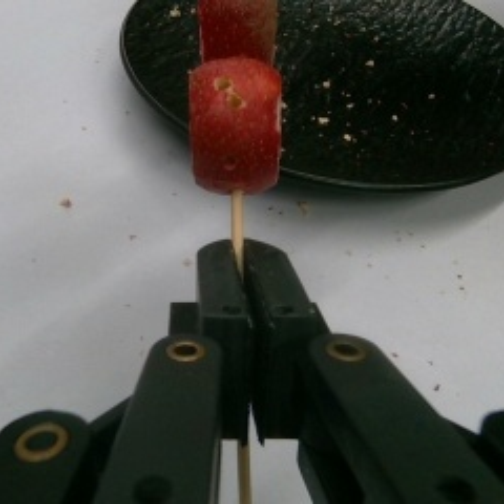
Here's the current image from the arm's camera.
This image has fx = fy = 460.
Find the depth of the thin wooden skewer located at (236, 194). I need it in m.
0.099 m
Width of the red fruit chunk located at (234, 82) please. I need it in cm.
1.8 cm
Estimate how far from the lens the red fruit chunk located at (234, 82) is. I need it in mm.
88 mm
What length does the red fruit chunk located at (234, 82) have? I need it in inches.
1.0 in
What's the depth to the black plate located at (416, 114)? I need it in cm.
21.6 cm
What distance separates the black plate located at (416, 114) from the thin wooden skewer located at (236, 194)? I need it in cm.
16.2 cm
